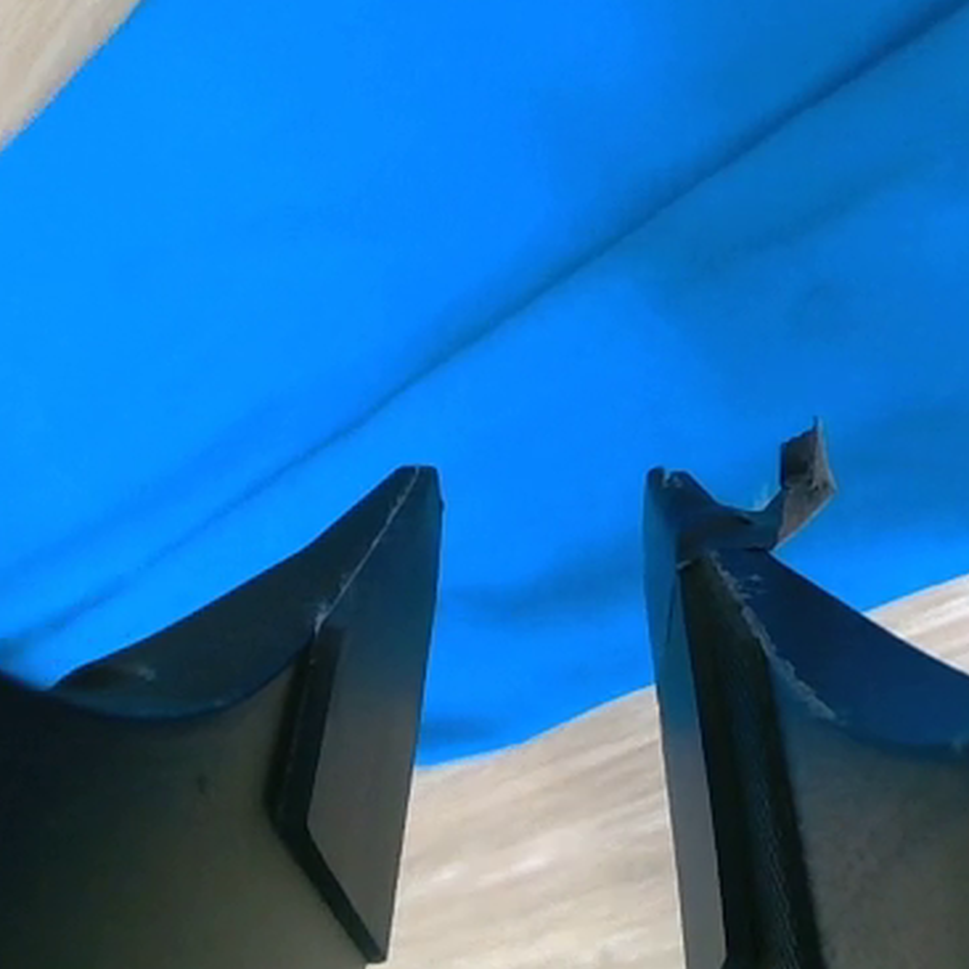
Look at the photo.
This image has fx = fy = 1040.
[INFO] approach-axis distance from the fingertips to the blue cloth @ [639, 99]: 10 centimeters.
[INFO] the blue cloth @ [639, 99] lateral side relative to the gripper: Right.
